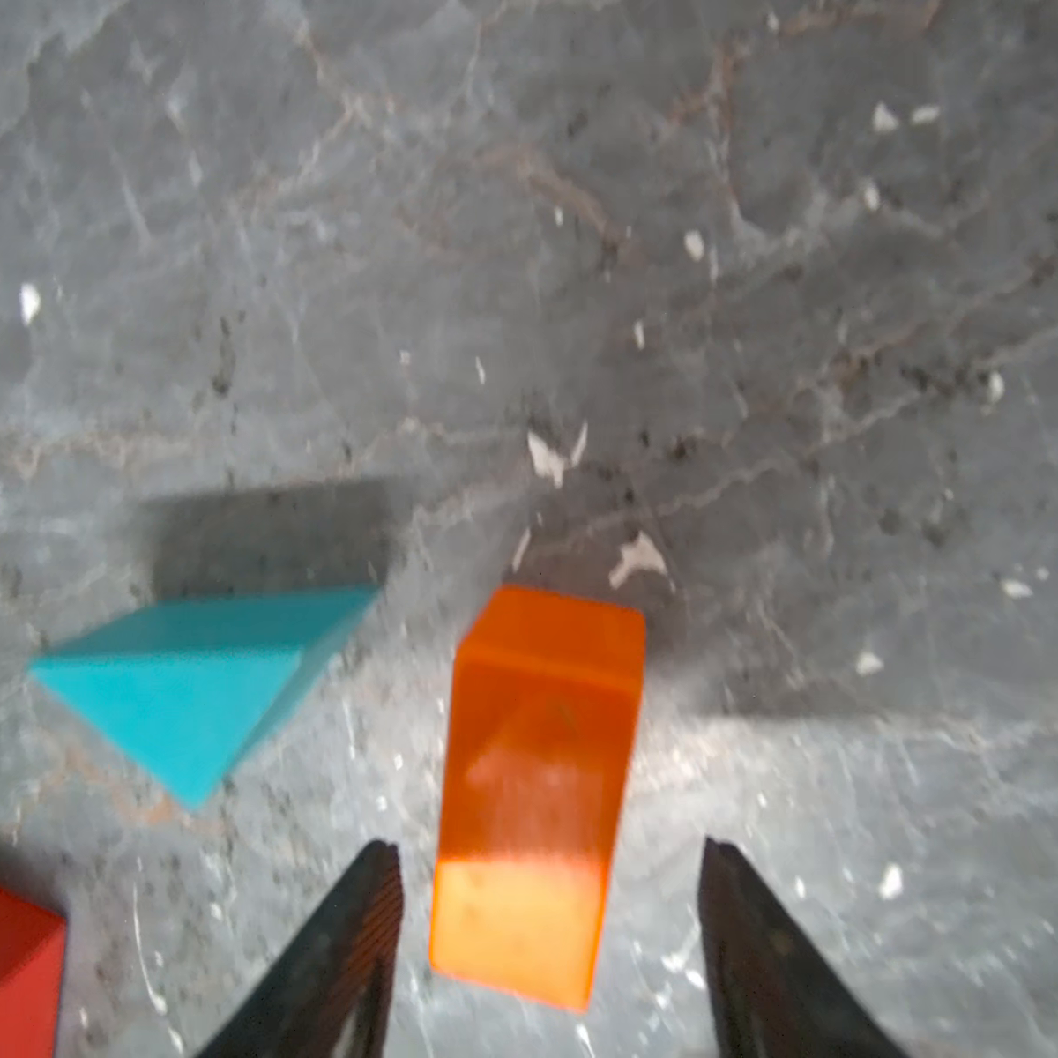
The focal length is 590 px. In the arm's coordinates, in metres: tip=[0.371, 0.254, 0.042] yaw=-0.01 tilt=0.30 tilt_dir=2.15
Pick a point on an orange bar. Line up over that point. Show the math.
Orange bar: pixel (540, 731)
Going straight down, the gripper lands at: (567, 869)
Gap right in the picture ≈ -0.004 m
Gap up in the picture ≈ 0.023 m
Picture right, in the arm's axes = (cos(yaw), sin(yaw)) = (cos(-0.01), sin(-0.01)) = (1.000, -0.010)
Picture up, in the arm's axes = (-sin(yaw), cos(yaw)) = (0.010, 1.000)
Move = gap right × picture right + gap up × picture up = -0.004 × (1.000, -0.010) + 0.023 × (0.010, 1.000) = (-0.004, 0.023) m
Target = tip + move = (0.371, 0.254) + (-0.004, 0.023) = (0.367, 0.277) m
Distance to move = √((-0.004)² + 0.023²) = 0.023 m
Lined up to begin with (within 0.02 m)? 0.023 ≥ 0.02, so no
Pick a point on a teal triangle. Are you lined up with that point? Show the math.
Teal triangle: pixel (199, 677)
Going straight down, the gripper lands at: (567, 869)
Gap right in the picture ≈ -0.061 m
Gap up in the picture ≈ 0.026 m
Picture right, in the arm's axes = (cos(yaw), sin(yaw)) = (cos(-0.01), sin(-0.01)) = (1.000, -0.010)
Picture up, in the arm's axes = (-sin(yaw), cos(yaw)) = (0.010, 1.000)
Move = gap right × picture right + gap up × picture up = -0.061 × (1.000, -0.010) + 0.026 × (0.010, 1.000) = (-0.061, 0.027) m
Target = tip + move = (0.371, 0.254) + (-0.061, 0.027) = (0.310, 0.281) m
Distance to move = √((-0.061)² + 0.027²) = 0.067 m
Lined up (within 0.02 m)? 0.067 ≥ 0.02, so no
